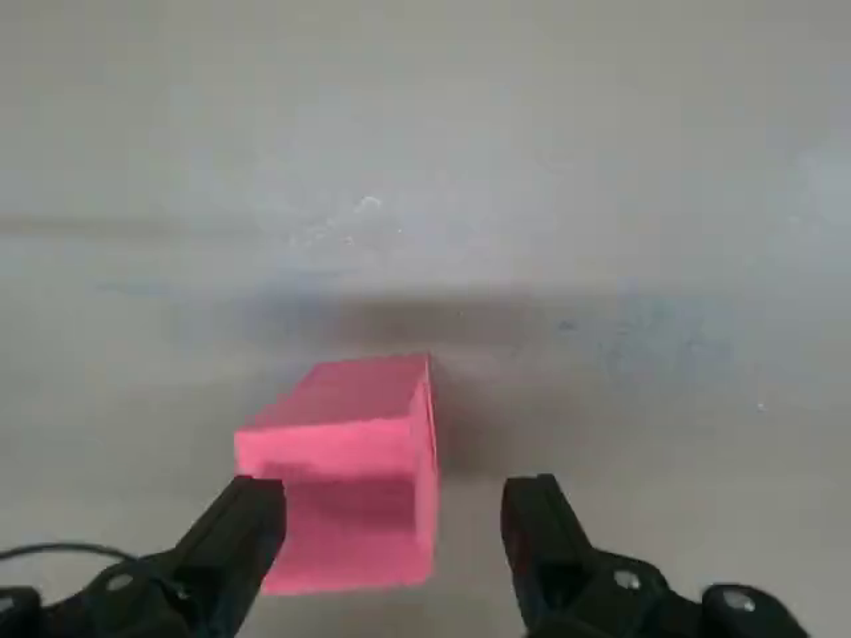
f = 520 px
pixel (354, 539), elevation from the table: 127 mm
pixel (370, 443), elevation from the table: 127 mm
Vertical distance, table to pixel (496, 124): 0 mm
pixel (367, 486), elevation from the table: 127 mm
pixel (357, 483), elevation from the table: 127 mm
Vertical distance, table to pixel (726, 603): 213 mm
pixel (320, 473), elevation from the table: 127 mm
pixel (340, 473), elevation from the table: 127 mm
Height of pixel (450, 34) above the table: 0 mm
